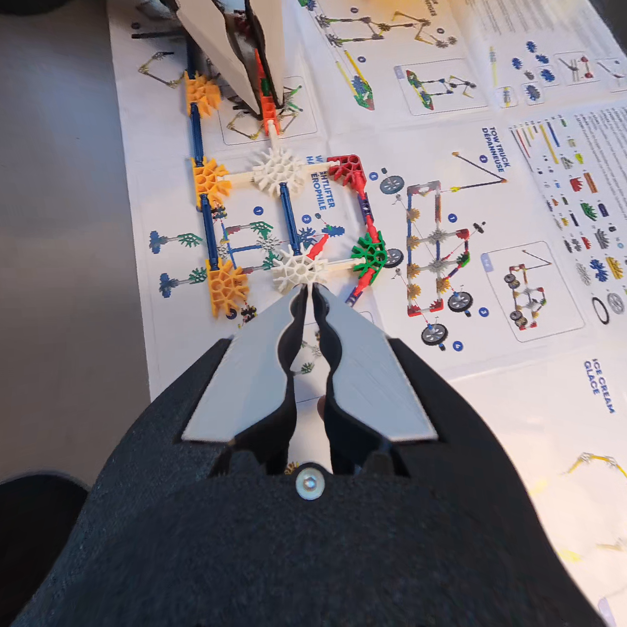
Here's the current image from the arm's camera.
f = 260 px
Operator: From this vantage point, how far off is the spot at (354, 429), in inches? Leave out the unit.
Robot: 2.7
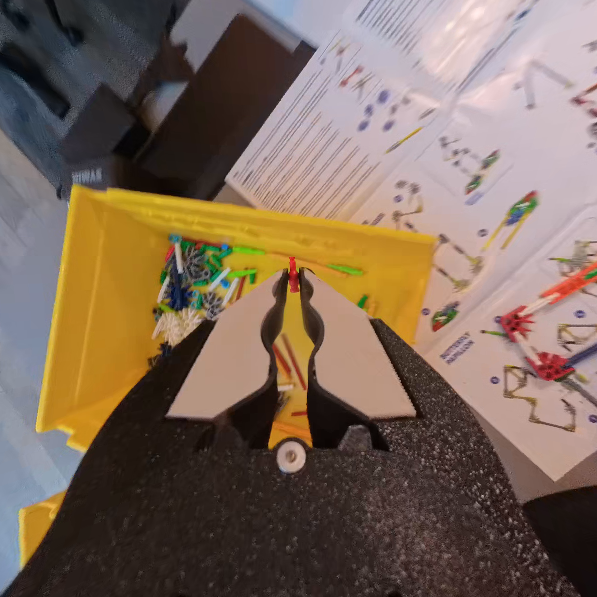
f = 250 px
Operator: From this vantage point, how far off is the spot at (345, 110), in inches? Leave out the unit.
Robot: 9.9
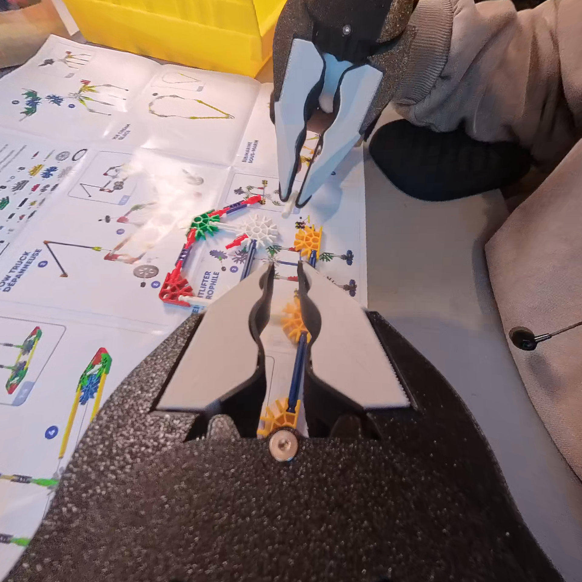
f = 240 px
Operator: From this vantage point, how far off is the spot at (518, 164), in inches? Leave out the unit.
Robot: 10.8
